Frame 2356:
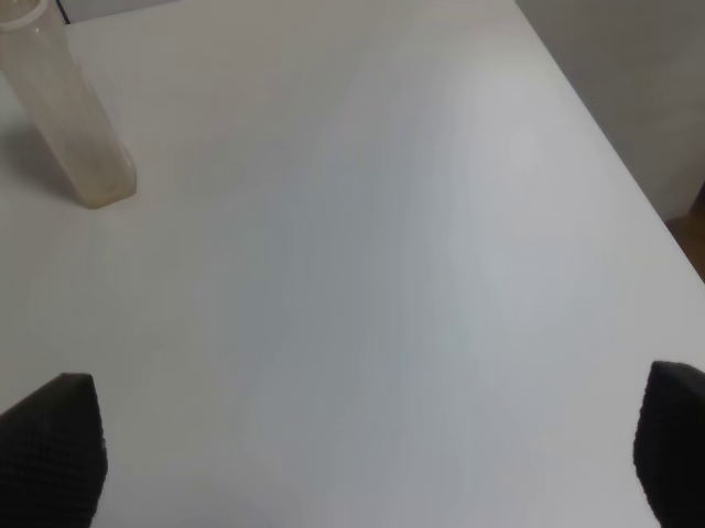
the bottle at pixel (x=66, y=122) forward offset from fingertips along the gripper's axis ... 0.34m
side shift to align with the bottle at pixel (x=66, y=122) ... Left: 0.19m
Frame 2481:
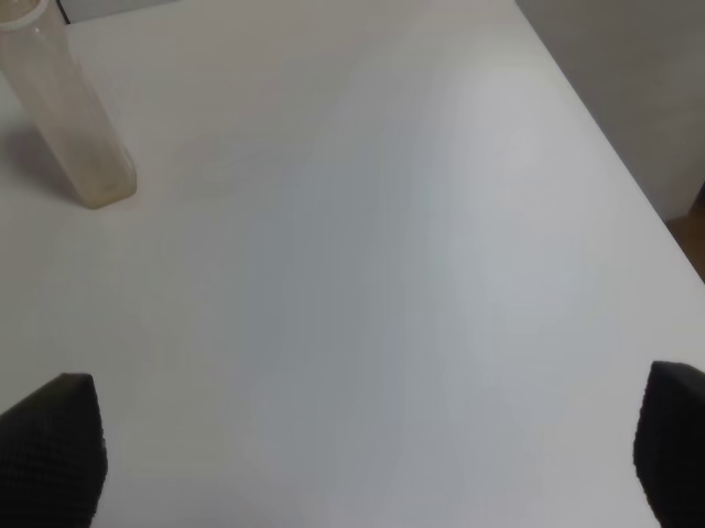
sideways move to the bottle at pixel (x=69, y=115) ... Left: 0.18m
